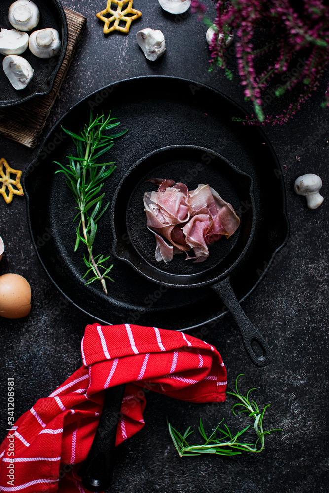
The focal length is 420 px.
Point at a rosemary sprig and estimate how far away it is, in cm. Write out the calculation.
Position in the image: (91, 187)
Endpoints: (89, 283), (91, 111)
Apparent size = √((91 − 89)² + (283 − 111)²) = 172 px
True size ≈ 17.1 cm
Distance = focal length × true size ÷ apparent size = 420 × 17.1 ÷ 172 = 41.8 cm
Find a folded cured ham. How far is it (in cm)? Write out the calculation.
Position in the image: (187, 219)
Endpoints: (144, 210), (236, 228)
Apparent size = √((236 − 144)² + (228 − 210)²) = 94 px
True size ≈ 9.5 cm
Distance = focal length × true size ÷ apparent size = 420 × 9.5 ÷ 94 = 42.4 cm
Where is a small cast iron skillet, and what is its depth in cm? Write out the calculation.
Position in the image: (219, 252)
Endpoints: (146, 156), (266, 364)
Apparent size = √((266 − 146)² + (364 − 156)²) = 240 px
True size ≈ 24.9 cm
Distance = focal length × true size ÷ apparent size = 420 × 24.9 ÷ 240 = 43.6 cm
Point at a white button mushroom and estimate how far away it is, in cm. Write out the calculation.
Position in the image: (310, 189)
Endpoints: (303, 174), (316, 206)
Apparent size = √((316 − 303)² + (206 − 174)²) = 35 px
True size ≈ 3.6 cm
Distance = focal length × true size ÷ apparent size = 420 × 3.6 ÷ 35 = 43.2 cm
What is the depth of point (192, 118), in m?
0.436
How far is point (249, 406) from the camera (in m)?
0.447
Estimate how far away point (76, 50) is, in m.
0.441
